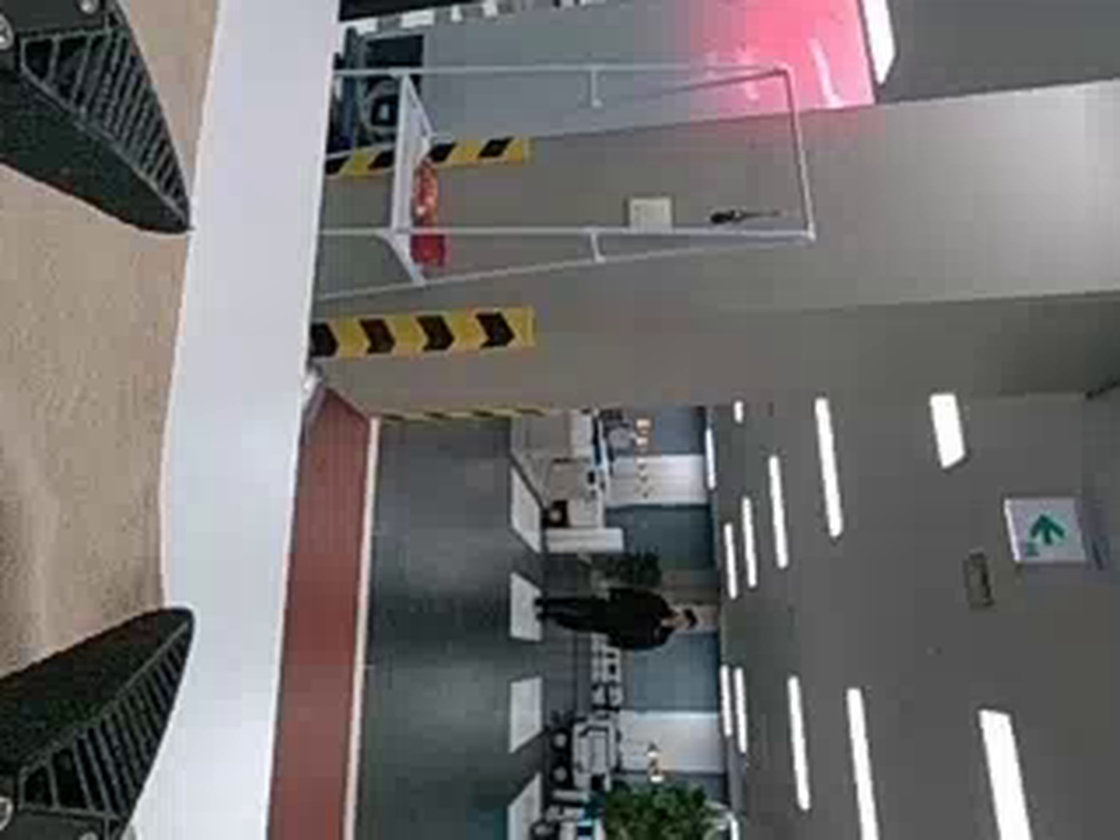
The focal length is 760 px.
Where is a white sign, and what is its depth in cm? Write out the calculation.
Position in the image: (1044, 523)
Endpoints: (1046, 498), (1046, 561)
Span in pixels = 561 − 498 = 63 px
Actual span ≈ 22.3 cm
Distance = focal length × actual span / span in pixels = 760 × 22.3 / 63 = 269.0 cm
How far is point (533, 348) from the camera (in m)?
2.374
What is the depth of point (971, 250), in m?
2.079
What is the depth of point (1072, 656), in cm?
284.7
